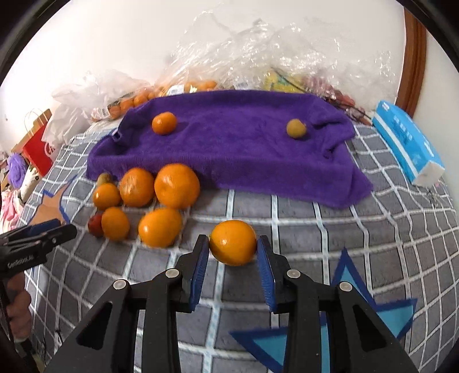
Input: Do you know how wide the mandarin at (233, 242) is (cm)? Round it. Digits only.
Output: 3
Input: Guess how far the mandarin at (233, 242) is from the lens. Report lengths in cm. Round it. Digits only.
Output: 10
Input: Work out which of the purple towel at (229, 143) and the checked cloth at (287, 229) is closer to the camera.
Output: checked cloth
